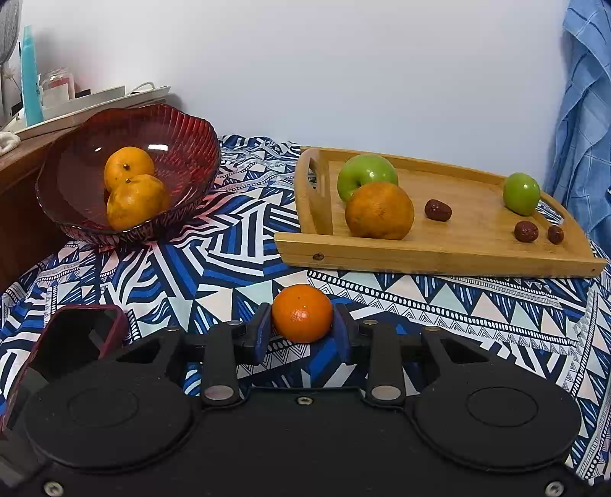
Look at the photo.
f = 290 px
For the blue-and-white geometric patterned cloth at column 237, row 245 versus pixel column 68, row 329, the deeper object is the blue-and-white geometric patterned cloth at column 237, row 245.
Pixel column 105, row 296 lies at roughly 18.2 cm from the camera.
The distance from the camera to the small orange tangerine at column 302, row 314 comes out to 13.8 cm.
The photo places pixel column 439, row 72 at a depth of 46.2 cm.
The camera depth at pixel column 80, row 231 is 18.7 cm.
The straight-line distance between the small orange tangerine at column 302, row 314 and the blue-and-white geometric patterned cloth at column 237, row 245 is 11.7 cm.
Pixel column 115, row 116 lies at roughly 27.9 cm from the camera.
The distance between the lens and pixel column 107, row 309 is 15.4 cm.
